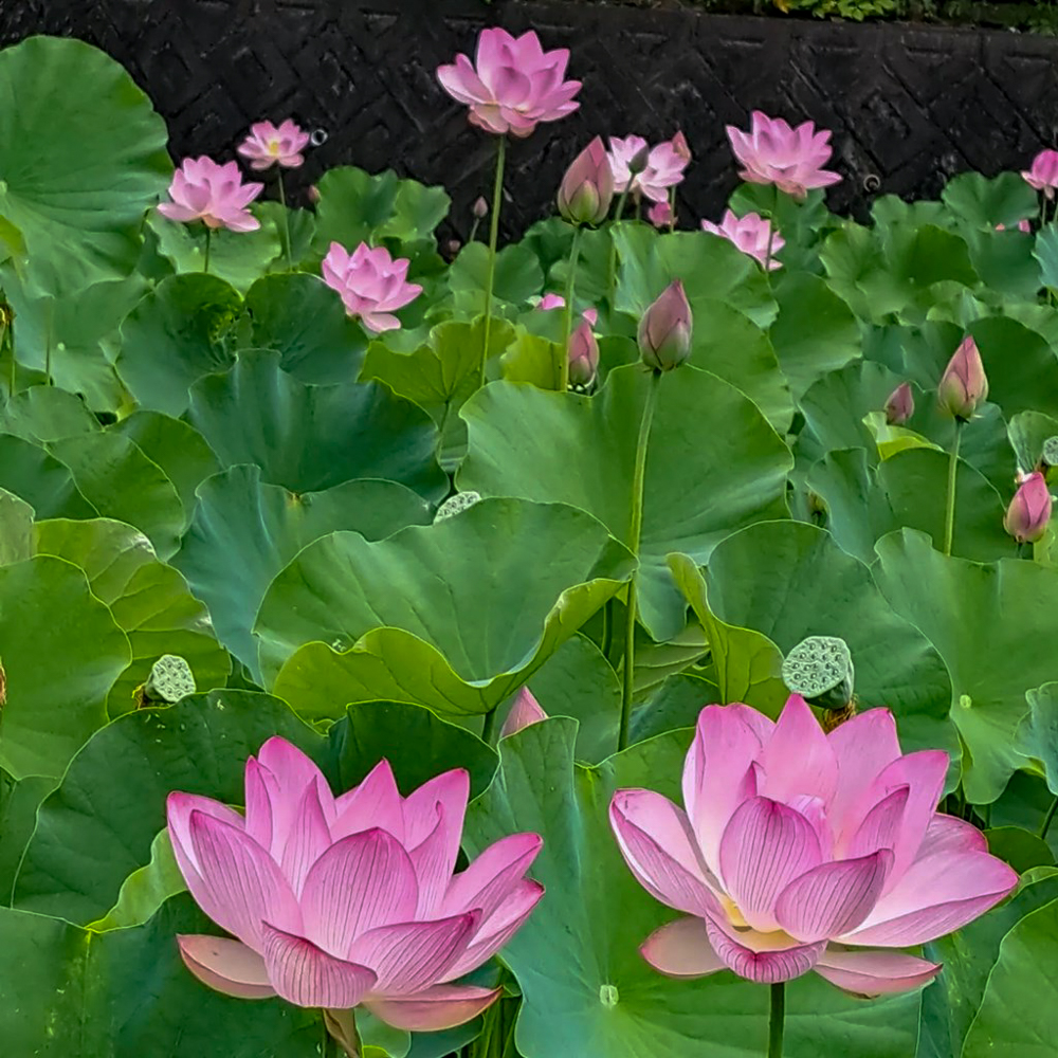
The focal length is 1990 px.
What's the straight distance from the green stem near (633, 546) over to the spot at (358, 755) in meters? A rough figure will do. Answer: approx. 0.5 m
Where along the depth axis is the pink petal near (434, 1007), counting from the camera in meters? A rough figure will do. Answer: approx. 1.2 m
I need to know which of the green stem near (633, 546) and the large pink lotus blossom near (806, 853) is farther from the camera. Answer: the green stem
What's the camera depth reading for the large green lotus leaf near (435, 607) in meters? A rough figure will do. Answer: approx. 1.7 m
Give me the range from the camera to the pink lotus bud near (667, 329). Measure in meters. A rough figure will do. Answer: approx. 1.8 m
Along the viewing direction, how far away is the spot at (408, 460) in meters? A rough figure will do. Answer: approx. 2.1 m
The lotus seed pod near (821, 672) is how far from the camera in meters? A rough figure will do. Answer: approx. 1.4 m
